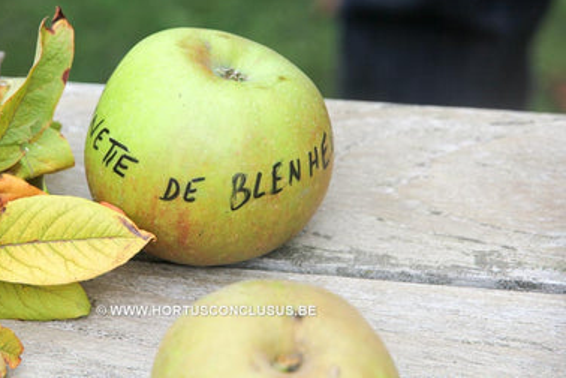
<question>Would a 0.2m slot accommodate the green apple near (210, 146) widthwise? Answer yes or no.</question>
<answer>Yes.</answer>
